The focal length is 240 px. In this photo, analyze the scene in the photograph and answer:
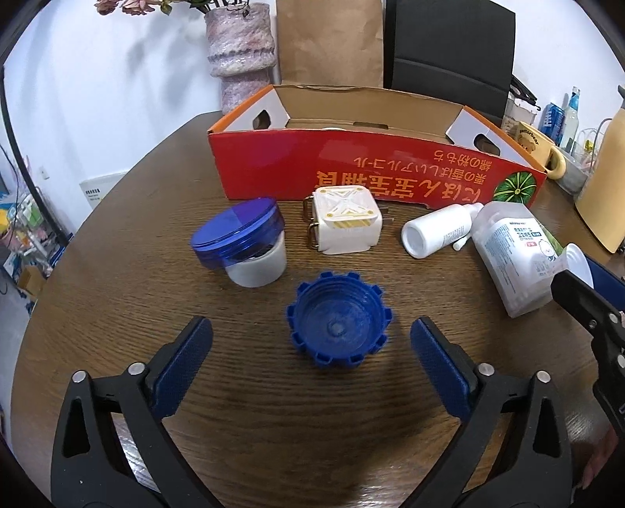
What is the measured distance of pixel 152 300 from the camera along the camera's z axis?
0.472 feet

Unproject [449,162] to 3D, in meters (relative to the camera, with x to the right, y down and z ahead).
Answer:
(0.111, -0.068, 0.161)

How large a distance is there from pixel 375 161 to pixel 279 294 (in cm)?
12.0

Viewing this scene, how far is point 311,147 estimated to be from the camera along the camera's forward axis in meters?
0.17

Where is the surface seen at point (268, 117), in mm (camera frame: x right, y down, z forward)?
(-55, -170, 279)

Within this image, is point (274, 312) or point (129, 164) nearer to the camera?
point (274, 312)

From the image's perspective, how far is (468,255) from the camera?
0.17 meters

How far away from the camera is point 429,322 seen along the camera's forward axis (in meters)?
0.10

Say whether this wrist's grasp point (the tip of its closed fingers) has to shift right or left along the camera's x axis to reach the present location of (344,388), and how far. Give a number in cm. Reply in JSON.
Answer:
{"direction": "right", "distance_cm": 1.8}

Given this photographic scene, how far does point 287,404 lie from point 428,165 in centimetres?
19.0

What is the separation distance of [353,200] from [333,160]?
39 mm

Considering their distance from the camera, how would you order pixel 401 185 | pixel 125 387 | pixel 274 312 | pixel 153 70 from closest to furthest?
pixel 125 387 < pixel 274 312 < pixel 401 185 < pixel 153 70

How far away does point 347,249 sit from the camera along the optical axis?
16.8cm

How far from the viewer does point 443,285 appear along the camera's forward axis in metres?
0.15

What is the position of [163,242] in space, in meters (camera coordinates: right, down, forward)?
(-0.129, -0.005, 0.183)

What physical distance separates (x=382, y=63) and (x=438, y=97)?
121mm

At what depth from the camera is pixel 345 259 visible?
0.549 ft

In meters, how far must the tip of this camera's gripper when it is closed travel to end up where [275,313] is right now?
0.02

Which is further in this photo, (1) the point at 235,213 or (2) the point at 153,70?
(2) the point at 153,70

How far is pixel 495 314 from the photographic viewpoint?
0.423 feet

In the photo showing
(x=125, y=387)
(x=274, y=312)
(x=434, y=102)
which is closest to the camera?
(x=125, y=387)

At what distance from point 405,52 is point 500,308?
40.5cm

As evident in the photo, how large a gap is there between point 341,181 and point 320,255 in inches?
2.58

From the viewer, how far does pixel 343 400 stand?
10.4 centimetres

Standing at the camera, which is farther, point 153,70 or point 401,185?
point 153,70

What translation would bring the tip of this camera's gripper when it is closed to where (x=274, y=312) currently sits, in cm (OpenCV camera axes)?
(-2.1, 0.4, 1.0)

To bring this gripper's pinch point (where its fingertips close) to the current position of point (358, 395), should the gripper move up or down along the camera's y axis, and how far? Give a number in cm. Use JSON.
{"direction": "down", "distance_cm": 4.1}
